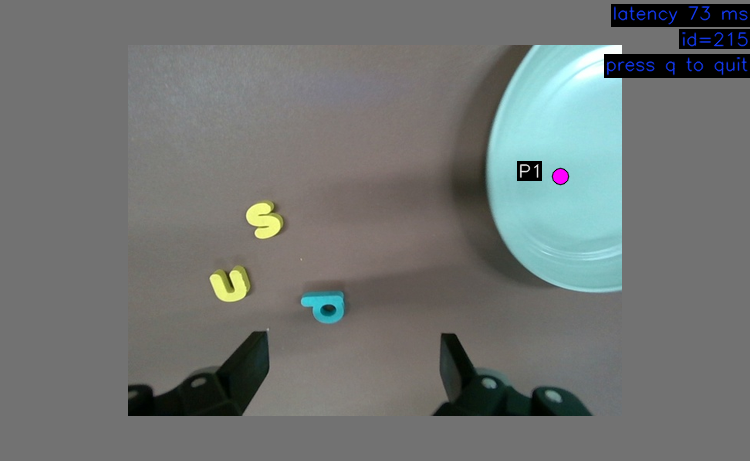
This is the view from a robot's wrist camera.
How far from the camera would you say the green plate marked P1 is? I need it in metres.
0.213 m.
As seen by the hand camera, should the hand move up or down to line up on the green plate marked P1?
Up.
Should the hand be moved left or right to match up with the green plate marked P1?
Right.
